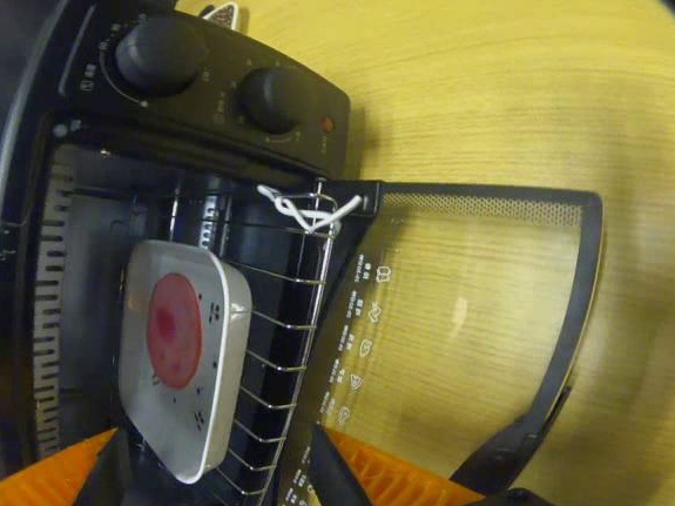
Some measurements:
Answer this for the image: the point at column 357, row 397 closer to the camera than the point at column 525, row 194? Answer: No
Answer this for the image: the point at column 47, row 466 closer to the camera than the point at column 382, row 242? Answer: Yes
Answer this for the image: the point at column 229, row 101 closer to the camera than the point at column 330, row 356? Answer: Yes
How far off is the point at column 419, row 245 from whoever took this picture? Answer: About 0.178 meters
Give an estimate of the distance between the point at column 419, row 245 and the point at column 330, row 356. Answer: About 0.081 meters
